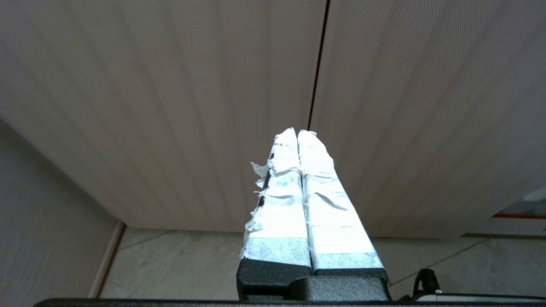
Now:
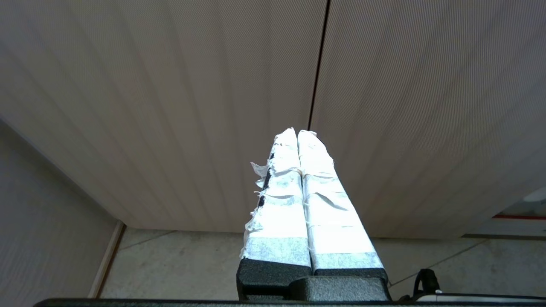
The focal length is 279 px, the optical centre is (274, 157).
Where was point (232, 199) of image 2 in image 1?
[232, 199]
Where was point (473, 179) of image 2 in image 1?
[472, 178]
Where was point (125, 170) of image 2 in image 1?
[125, 170]
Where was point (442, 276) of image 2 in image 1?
[441, 276]
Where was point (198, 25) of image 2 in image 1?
[199, 25]
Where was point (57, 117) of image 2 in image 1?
[57, 117]
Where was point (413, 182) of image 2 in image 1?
[412, 181]
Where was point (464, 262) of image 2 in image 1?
[464, 261]
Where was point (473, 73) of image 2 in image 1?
[472, 72]
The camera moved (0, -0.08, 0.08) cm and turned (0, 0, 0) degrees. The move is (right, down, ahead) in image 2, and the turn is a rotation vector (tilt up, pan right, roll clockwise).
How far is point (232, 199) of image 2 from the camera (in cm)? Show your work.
In image 1: (232, 199)
Lens distortion: small
With the camera's turn undone = (232, 199) rotated by (0, 0, 0) degrees = (232, 199)
Shift in x = 232 − 232 = 0 px, too small to triangulate
Estimated depth ≈ 55.7 cm
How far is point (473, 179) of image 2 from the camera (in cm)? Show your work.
In image 1: (472, 178)
Lens distortion: small
With the camera's turn undone = (472, 178) rotated by (0, 0, 0) degrees = (472, 178)
Shift in x = 472 − 473 = -1 px, too small to triangulate
Estimated depth ≈ 46.6 cm
